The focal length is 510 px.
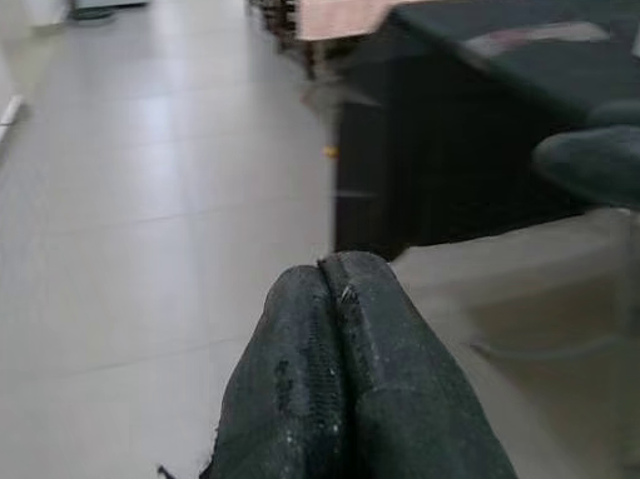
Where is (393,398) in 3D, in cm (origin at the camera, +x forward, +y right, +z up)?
(6.2, 0.9, -1.9)

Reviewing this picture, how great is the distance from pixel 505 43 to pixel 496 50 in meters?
0.04

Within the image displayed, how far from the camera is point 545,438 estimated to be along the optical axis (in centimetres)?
92.0

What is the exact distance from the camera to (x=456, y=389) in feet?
0.21

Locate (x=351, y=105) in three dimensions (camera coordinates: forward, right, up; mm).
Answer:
(874, 53, 228)

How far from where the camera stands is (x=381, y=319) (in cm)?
7.2

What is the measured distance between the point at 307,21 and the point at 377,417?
1381mm

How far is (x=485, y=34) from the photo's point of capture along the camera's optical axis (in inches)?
26.89

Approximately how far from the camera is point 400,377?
0.209ft

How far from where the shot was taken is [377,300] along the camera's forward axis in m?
0.08

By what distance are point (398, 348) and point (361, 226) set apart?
927 millimetres

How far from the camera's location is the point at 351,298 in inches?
3.05

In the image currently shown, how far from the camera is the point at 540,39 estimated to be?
0.64 metres

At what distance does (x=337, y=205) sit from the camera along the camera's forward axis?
1.00 meters

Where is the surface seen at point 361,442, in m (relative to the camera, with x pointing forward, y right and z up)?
(0.062, 0.005, -0.024)

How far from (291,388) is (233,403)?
10 millimetres
